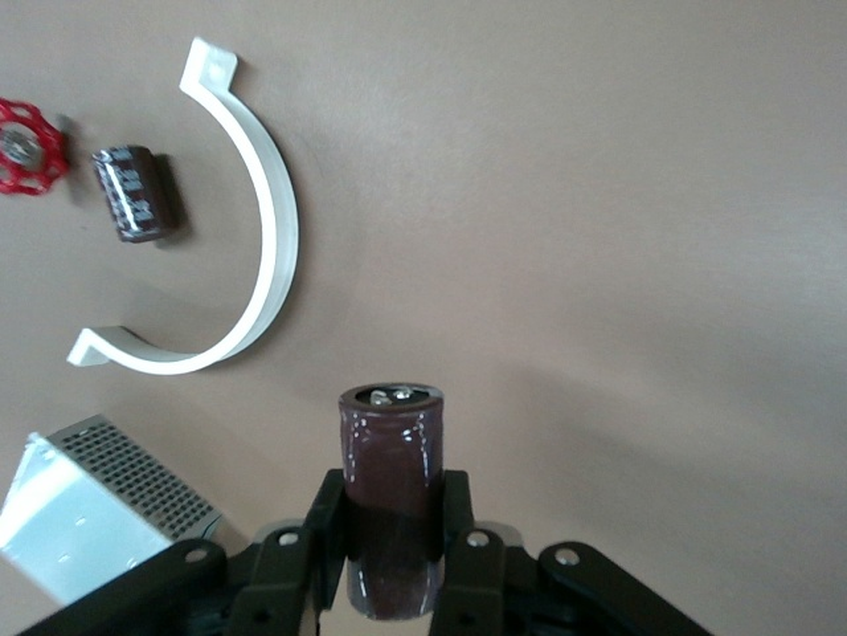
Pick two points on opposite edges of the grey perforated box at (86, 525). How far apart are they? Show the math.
Physical size: about 10.6 cm
Edge pixels: (37, 585), (147, 453)
Size in the image = sqrt((147 - 37)^2 + (585 - 453)^2) = 172 px
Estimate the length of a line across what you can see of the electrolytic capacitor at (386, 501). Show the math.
Physical size: about 2.5 cm
Edge pixels: (350, 501), (441, 501)
Size in the image = 441 - 350 = 91 px
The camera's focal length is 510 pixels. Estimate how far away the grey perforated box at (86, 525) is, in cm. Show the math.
Depth = focal length * physical size / size in the image = 510 * 10.6 / 172 = 31.4 cm
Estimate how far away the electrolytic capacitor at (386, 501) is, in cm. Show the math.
Depth = focal length * physical size / size in the image = 510 * 2.5 / 91 = 14.0 cm
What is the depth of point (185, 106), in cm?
27.6
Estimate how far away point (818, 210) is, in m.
0.212
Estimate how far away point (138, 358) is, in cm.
28.8
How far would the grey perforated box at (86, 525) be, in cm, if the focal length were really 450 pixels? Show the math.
Depth = focal length * physical size / size in the image = 450 * 10.6 / 172 = 27.7 cm
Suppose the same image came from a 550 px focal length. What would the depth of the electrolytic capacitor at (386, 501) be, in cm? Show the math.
Depth = focal length * physical size / size in the image = 550 * 2.5 / 91 = 15.1 cm
